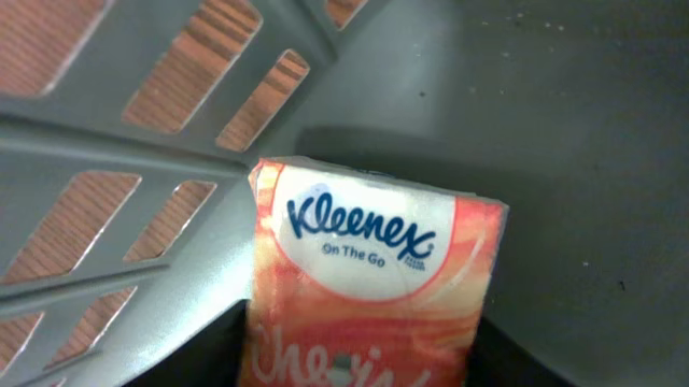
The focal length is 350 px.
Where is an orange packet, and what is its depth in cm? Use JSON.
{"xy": [377, 245], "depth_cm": 6.9}
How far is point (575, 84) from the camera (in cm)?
9.0
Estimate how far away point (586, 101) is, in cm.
9.0
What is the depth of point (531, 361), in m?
0.061
